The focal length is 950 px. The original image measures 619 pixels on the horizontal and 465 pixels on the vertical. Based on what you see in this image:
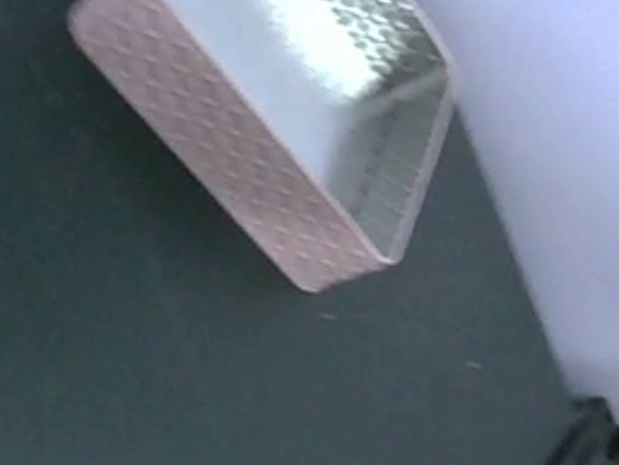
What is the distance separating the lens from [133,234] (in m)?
0.398

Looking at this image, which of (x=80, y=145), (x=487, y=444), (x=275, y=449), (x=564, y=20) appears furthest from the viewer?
(x=564, y=20)

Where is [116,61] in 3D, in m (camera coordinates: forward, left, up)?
(0.404, 0.078, 0.069)

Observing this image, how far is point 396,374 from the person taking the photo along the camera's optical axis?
51.4 centimetres

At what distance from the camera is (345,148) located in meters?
0.546

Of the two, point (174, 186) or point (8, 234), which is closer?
point (8, 234)

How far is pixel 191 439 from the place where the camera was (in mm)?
389

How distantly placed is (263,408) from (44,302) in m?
0.117

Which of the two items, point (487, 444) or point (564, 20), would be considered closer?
point (487, 444)

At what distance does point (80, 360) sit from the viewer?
359 mm

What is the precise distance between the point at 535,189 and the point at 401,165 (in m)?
0.221

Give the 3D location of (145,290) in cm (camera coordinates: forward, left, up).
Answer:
(39.3, 6.6, -2.4)

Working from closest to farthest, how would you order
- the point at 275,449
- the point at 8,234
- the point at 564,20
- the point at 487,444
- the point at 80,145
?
the point at 8,234
the point at 80,145
the point at 275,449
the point at 487,444
the point at 564,20

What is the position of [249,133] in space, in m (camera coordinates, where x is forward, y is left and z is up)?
(0.409, 0.025, 0.041)

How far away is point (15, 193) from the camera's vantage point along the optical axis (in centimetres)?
35.9

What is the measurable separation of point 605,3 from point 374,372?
1.063ft

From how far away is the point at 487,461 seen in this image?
1.853 ft

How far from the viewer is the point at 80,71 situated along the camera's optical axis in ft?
1.321

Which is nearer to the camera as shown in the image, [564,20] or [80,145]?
[80,145]

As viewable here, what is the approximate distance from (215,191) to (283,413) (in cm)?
10.6

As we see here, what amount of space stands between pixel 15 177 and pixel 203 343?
10.3 cm

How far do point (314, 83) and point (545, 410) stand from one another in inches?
11.22

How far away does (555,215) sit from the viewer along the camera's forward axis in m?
0.705
